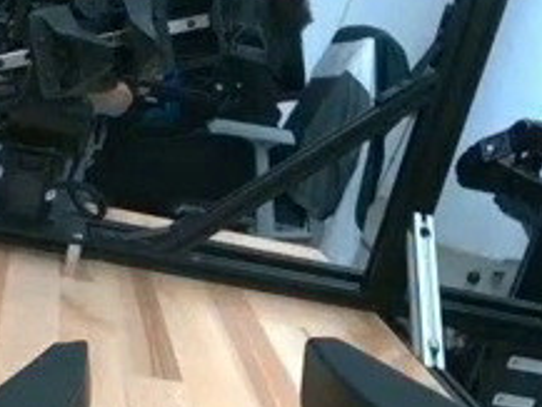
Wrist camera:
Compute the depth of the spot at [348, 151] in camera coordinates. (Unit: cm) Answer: 76.8 cm.
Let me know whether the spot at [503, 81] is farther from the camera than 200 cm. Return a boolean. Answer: True
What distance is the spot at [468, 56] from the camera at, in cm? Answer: 76.7 cm.
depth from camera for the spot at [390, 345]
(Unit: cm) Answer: 74.8 cm.
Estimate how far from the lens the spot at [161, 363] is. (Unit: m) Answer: 0.572 m.
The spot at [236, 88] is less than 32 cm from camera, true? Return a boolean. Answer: False
